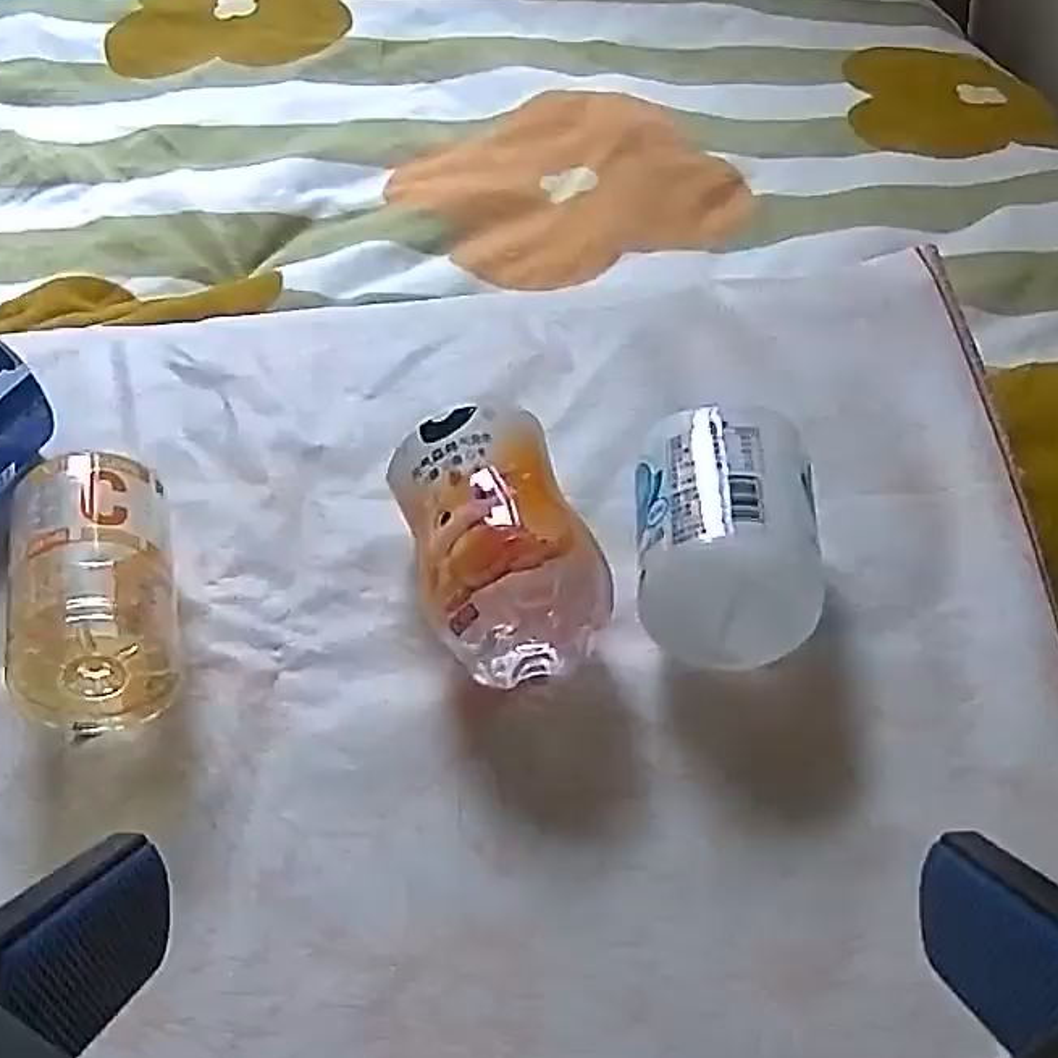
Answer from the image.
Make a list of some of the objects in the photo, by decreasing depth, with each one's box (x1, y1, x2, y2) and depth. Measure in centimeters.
white plastic bottle: [635, 405, 825, 670], 37.3 cm
clear orange-label bottle: [5, 451, 181, 733], 35.6 cm

